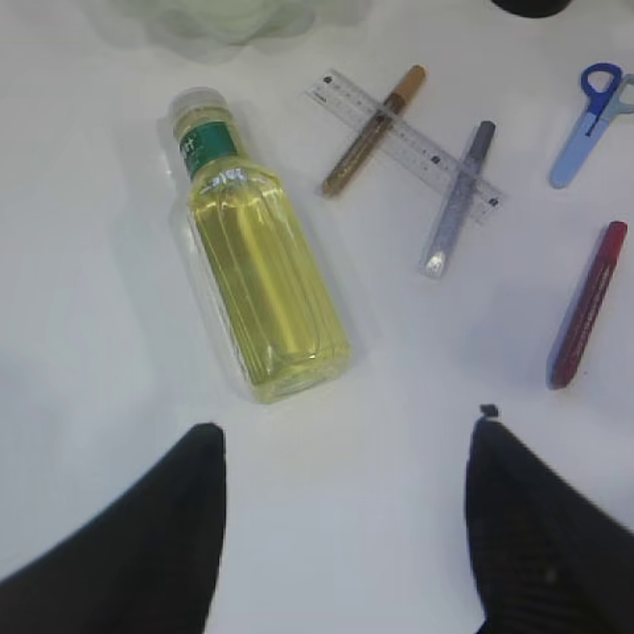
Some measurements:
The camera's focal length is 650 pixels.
Prompt: Tell me the distance between the camera and the white cap near (197,98). In inches, please. Use a full sentence.
Response: The z-distance from the camera to the white cap near (197,98) is 16.4 in.

Prompt: How far must the end effector travel sideways and vertically to aim directly at the white cap near (197,98)? In inches, please. Use a full sentence.
Response: Centering the claw on the white cap near (197,98) means moving it 3.6 in to the left and 1.6 in up.

Prompt: distance from fingertips to the bottle near (279,316)? In inches, please. Use a full sentence.
Response: The bottle near (279,316) is located 9.4 in from the end effector's fingertips.

